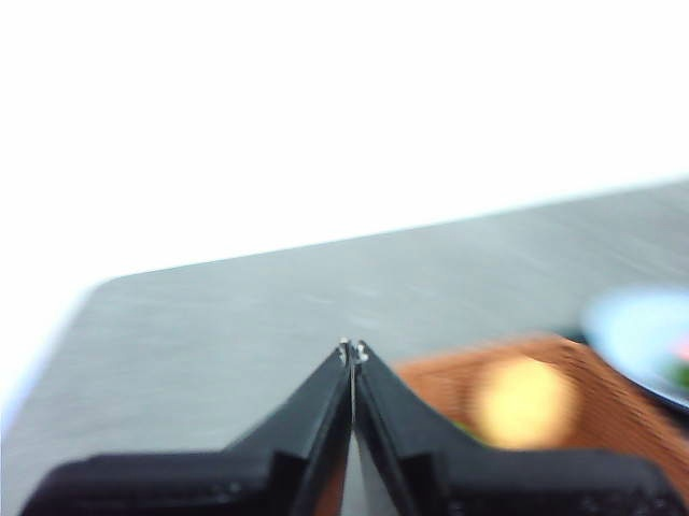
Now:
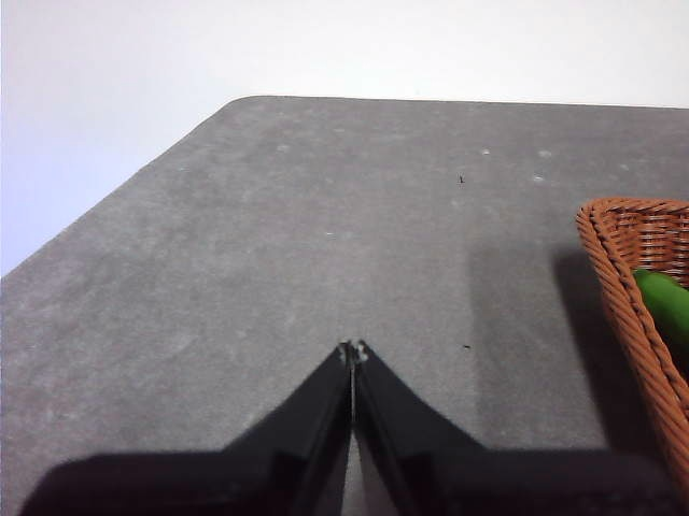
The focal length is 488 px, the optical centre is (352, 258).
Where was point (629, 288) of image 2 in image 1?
hidden
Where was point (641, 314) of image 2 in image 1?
hidden
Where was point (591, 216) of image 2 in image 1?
hidden
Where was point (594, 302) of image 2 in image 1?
hidden
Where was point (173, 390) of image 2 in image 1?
out of view
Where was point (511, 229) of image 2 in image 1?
hidden
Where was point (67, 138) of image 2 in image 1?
out of view
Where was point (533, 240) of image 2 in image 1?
hidden
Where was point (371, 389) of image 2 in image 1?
on the gripper
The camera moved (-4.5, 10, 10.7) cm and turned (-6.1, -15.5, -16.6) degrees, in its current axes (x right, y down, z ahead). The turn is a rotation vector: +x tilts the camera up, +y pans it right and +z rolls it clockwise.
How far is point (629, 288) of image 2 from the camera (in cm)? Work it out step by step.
Same point in image 1: hidden, so can't triangulate
Depth by eye ≈ 24.2 cm
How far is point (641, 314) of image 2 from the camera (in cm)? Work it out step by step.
Same point in image 1: hidden, so can't triangulate
Depth by eye ≈ 22.6 cm
